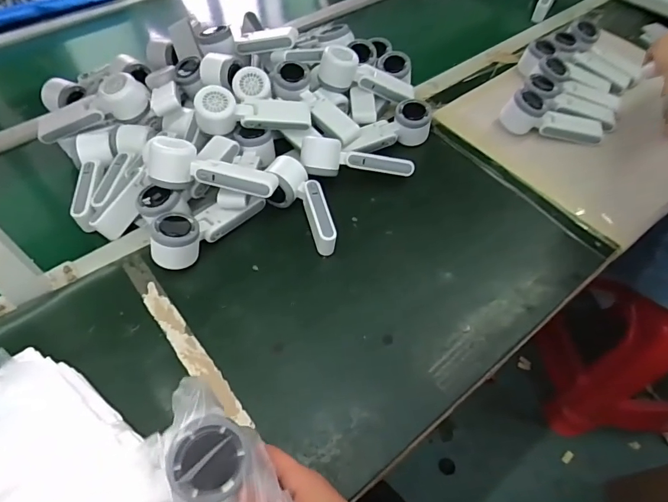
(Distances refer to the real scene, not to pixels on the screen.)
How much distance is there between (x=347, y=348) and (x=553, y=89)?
564 mm

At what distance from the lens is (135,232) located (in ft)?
1.996

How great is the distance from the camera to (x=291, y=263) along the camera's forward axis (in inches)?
23.06

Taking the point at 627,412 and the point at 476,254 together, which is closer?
the point at 476,254

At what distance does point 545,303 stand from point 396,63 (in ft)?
1.582

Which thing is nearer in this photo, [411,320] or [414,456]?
[411,320]

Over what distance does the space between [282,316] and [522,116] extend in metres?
0.496

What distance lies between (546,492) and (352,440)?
95.4 centimetres

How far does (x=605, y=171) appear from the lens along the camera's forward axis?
686mm

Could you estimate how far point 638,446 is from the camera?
1.115 m

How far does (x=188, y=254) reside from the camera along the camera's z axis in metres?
0.553

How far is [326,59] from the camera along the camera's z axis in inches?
27.42

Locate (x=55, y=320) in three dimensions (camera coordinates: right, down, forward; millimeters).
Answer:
(-334, 83, 523)

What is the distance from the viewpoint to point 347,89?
2.365 ft

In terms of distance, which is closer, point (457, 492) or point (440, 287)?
point (440, 287)

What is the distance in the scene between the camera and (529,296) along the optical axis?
1.810ft

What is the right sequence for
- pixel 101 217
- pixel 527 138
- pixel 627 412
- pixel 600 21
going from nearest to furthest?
pixel 101 217 < pixel 527 138 < pixel 600 21 < pixel 627 412

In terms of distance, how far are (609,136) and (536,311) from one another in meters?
0.381

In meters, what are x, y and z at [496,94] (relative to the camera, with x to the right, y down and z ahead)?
(0.292, -0.281, 0.786)

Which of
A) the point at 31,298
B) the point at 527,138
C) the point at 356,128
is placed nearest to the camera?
the point at 31,298

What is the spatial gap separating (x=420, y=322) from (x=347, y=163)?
0.836ft

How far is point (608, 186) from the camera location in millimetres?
678

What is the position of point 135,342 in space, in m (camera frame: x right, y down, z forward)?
(-0.235, 0.108, 0.517)
